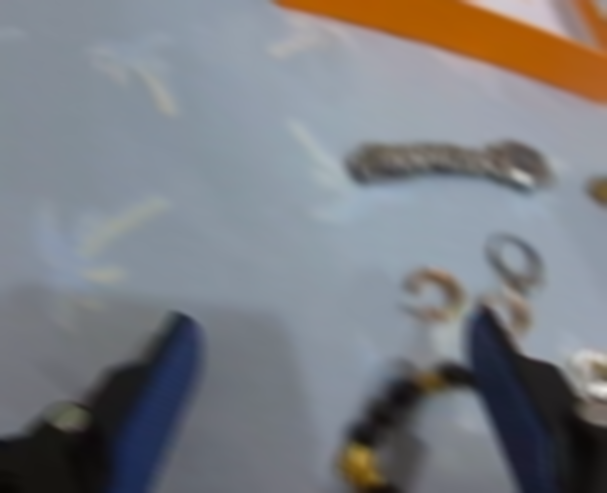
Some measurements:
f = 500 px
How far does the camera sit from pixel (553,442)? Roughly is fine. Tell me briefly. That's 3 in.
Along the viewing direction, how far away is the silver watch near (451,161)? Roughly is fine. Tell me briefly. Somewhere near 7 in.
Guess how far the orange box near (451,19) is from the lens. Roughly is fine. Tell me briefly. About 9 in.
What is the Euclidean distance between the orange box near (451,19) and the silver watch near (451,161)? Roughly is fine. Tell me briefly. It comes to 4 in.
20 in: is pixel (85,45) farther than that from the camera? no
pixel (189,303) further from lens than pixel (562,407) yes
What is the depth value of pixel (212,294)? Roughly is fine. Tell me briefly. Somewhere near 6 in.
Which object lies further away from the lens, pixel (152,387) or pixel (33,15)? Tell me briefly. Pixel (33,15).
